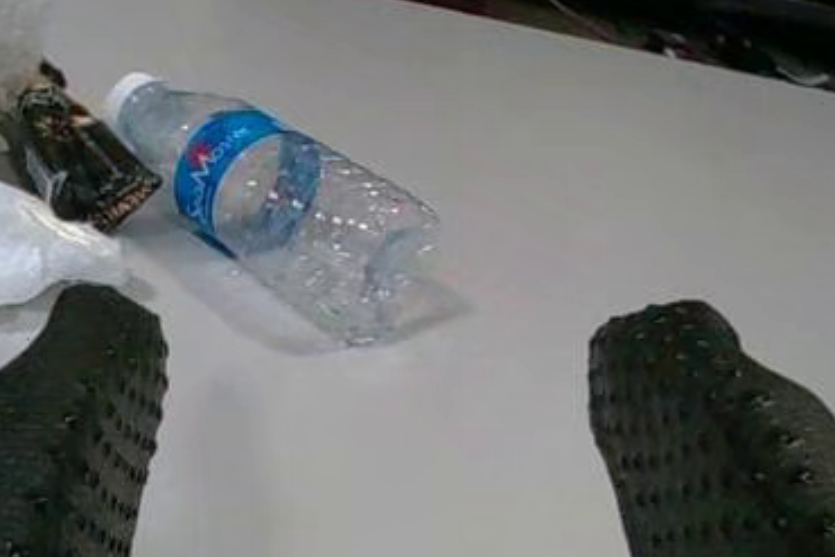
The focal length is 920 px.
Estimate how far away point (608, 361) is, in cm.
10.0
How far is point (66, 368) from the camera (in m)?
0.080
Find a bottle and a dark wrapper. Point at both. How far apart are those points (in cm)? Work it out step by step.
Bottle: pixel (276, 199), depth ≈ 31.1 cm
Dark wrapper: pixel (75, 152), depth ≈ 33.2 cm
Difference across the image ≈ 7.5 cm
Depth difference = 33.2 − 31.1 = 2.1 cm
Distance = √(difference across the image² + depth difference²) = √(7.5² + 2.1²) = 7.8 cm
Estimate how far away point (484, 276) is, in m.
0.363
